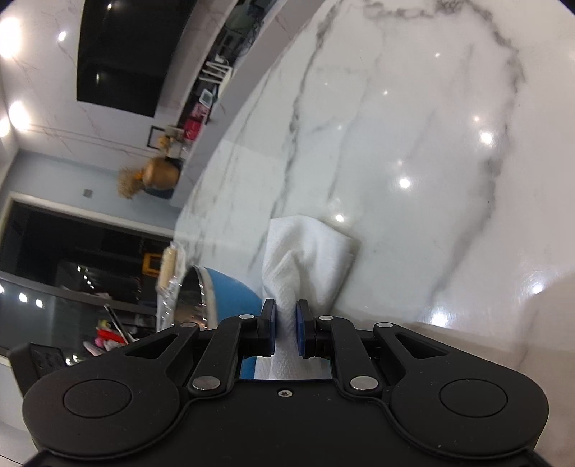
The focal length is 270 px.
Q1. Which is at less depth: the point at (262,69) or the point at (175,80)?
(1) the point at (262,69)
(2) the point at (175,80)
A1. (1)

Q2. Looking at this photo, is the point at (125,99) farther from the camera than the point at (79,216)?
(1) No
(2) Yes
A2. (1)

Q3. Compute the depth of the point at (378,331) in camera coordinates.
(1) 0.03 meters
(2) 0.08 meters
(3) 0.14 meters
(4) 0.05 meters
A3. (2)

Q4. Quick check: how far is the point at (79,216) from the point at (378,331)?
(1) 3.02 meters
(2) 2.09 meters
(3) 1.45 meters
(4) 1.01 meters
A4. (1)

